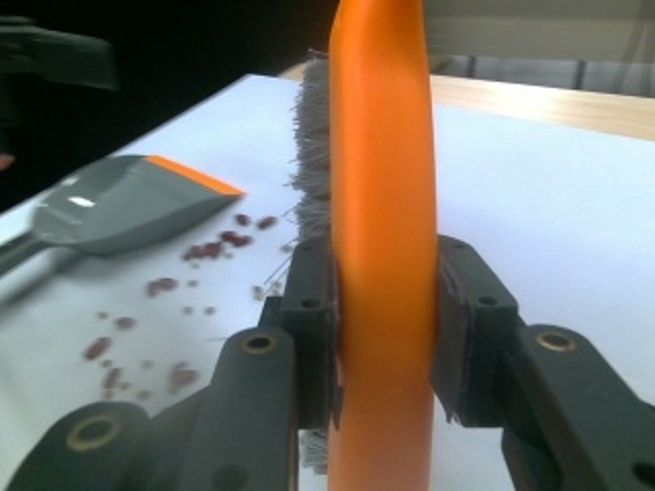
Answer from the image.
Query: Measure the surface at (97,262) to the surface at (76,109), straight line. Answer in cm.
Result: I get 50.8 centimetres.
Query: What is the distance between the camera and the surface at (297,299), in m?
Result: 0.076 metres from the camera.
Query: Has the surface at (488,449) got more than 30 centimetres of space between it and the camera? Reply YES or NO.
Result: NO.
